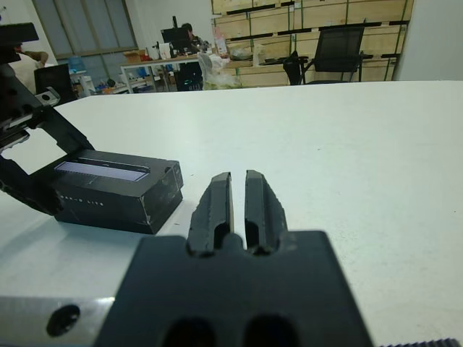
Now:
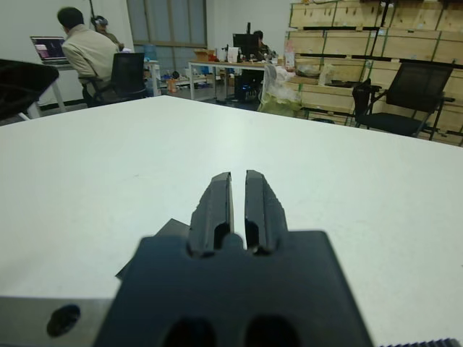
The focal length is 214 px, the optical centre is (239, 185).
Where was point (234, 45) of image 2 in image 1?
[165, 41]
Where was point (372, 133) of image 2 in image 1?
[280, 87]
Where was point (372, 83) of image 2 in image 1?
[300, 55]
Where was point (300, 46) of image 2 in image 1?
[228, 31]
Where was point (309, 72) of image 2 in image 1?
[243, 55]
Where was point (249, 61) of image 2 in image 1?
[184, 54]
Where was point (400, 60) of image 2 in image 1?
[319, 28]
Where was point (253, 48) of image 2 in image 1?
[185, 41]
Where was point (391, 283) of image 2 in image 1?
[259, 168]
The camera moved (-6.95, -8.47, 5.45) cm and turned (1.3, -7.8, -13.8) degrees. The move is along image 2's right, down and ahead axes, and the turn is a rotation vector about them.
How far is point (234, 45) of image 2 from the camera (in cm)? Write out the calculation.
Same point in image 1: (165, 41)
Lens distortion: small
Corrected for the turn = (165, 41) rotated by (-1.3, 7.8, 13.8) degrees = (231, 42)
Shift in x = 231 - 234 = -3 px, too small to triangulate
Estimated depth ≈ 345.3 cm
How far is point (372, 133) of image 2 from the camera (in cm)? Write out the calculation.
Same point in image 1: (280, 87)
Lens distortion: small
Corrected for the turn = (280, 87) rotated by (-1.3, 7.8, 13.8) degrees = (333, 105)
Shift in x = 333 - 372 = -39 px
Pixels from centre = 333 - 239 = 94 px
Depth = (focal length × move right - pixels from centre × move ahead) / shift = (214 × (-6.95) - 94 × 5.45) / (-39) = (-1487.3 - 512.3) / (-39) = -1999.6 / (-39) = 51.3 cm
